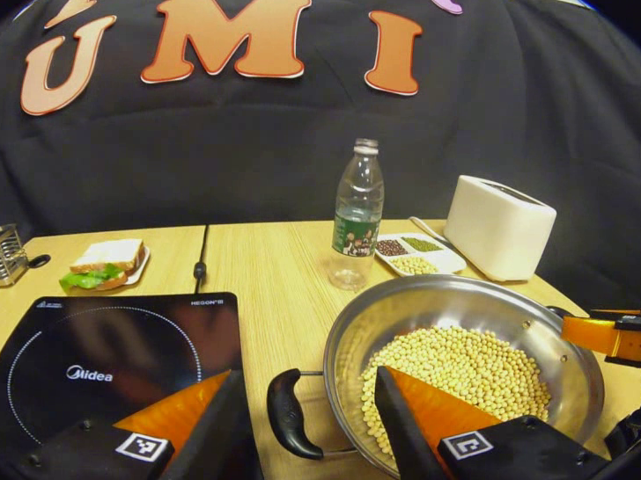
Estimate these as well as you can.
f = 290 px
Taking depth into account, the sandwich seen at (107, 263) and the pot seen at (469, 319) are fifty-one centimetres apart.
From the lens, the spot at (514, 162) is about sixty-four centimetres away.
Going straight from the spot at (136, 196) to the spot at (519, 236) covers seventy-eight centimetres.
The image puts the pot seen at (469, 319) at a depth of twenty-nine centimetres.
